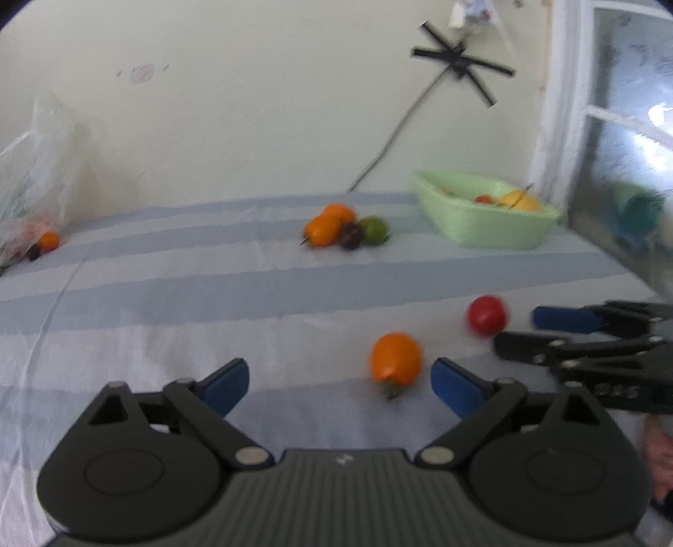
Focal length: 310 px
From where this photo was taken, how far away is the orange tomato at (396,360)?
A) 23.4 centimetres
B) 15.6 centimetres
C) 10.4 centimetres
Answer:
B
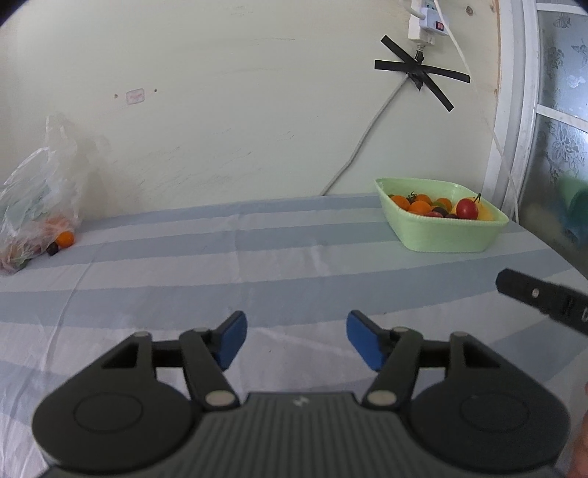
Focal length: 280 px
From where this photo was taken, how far away is the striped bench at (279,257)?
A) 30.8 centimetres
B) 58.6 centimetres
Answer:
A
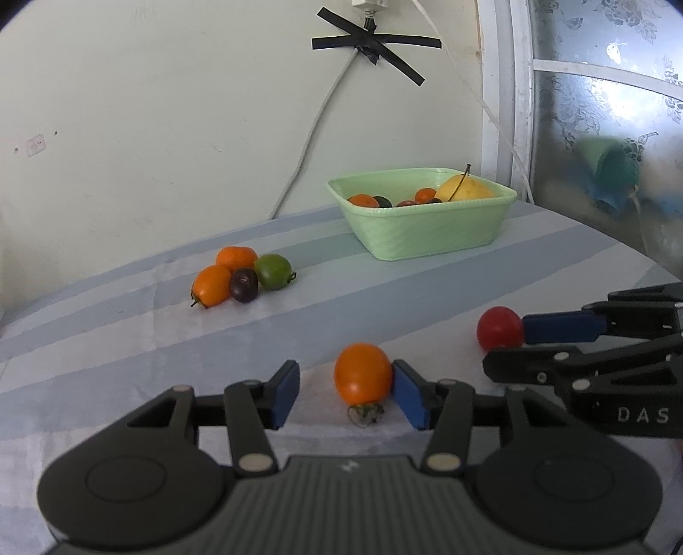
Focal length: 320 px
From where this photo was taken, how far away is the desk at (427,299)?
A) 39.6 centimetres
B) 22.7 centimetres
Answer:
B
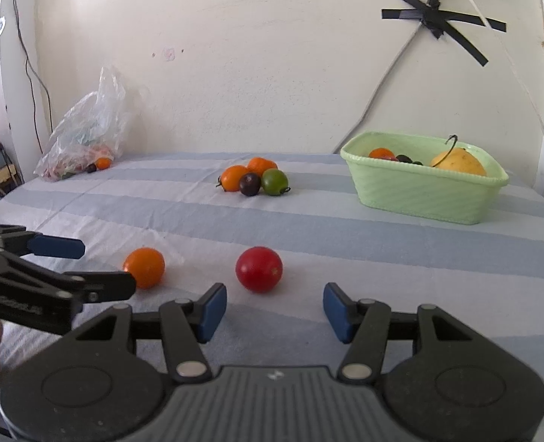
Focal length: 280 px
From where this photo was taken, how far away is the red tomato at (259,269)?
A) 16.4 centimetres
B) 33.4 centimetres
C) 8.0 centimetres
Answer:
A
